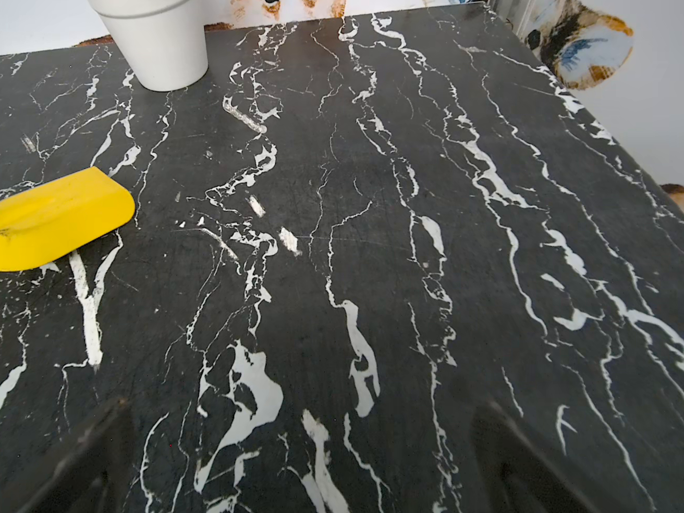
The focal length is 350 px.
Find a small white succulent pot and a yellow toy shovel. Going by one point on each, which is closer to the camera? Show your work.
Small white succulent pot: pixel (155, 26), depth ≈ 27.1 cm
Yellow toy shovel: pixel (35, 221), depth ≈ 20.0 cm
Depths: 20.0 < 27.1
Closer: yellow toy shovel
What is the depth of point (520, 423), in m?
0.077
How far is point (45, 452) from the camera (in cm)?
15.4
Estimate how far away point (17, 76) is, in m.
0.348
